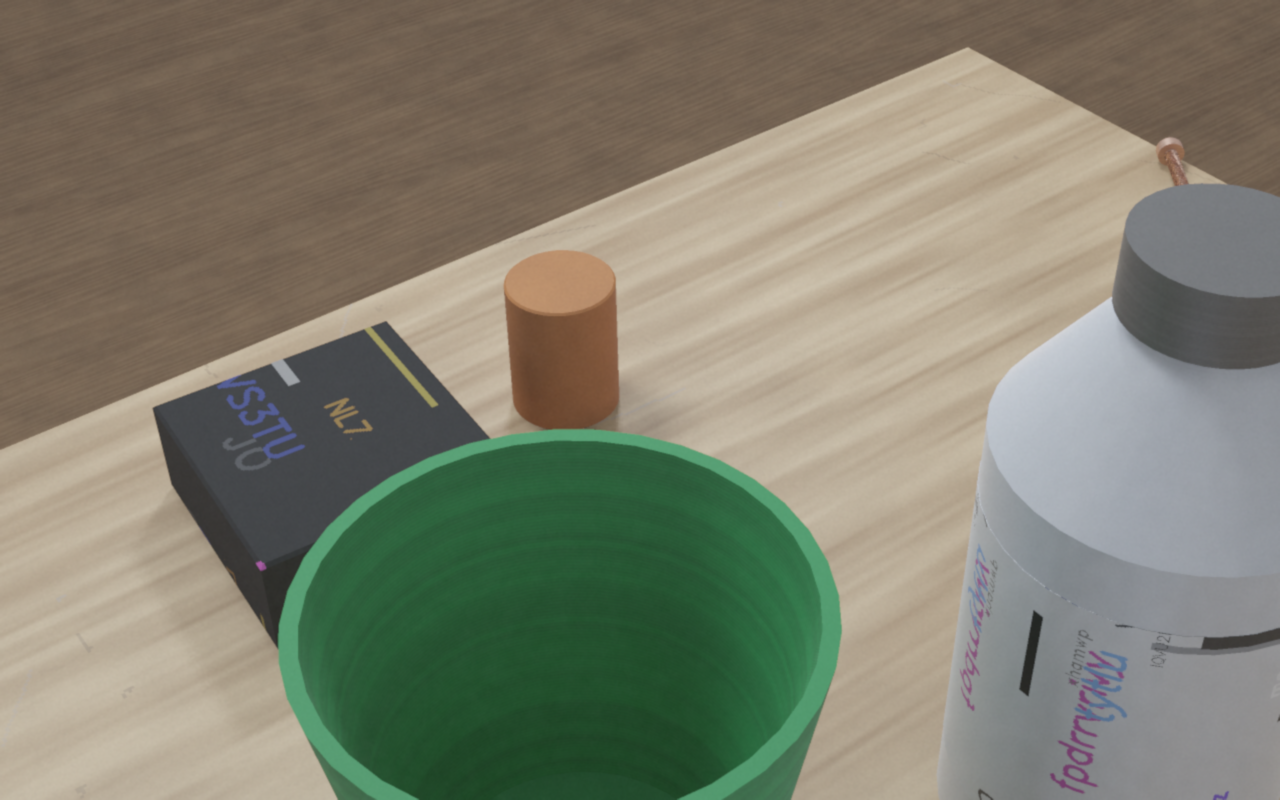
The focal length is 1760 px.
[request] How far is the cylinder near (562, 339) from where the picture was taken (inches)? Answer in JSON.
[reply] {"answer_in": 16.2}
[request] Where along the depth axis is the box near (302, 450), counting from the camera (inches)? Answer in JSON.
[reply] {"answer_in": 15.2}
[request] For the log: distance between the box near (302, 450) and the cylinder near (562, 339) (inches)? Answer in JSON.
[reply] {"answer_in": 2.6}
[request] How far is the bolt near (1172, 159) from where the picture was taken (inches)? Answer in JSON.
[reply] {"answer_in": 20.1}
[request] I'm checking: the spot at (512, 649) further than 9in from the camera? Answer in JSON.
[reply] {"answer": true}
